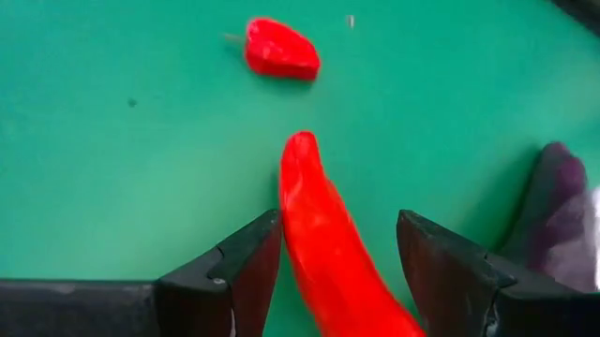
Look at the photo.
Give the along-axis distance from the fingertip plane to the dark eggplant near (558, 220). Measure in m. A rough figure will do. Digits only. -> 0.05
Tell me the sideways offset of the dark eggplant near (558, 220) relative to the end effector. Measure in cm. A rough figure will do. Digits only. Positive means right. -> 13
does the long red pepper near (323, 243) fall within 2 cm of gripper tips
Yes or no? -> Yes
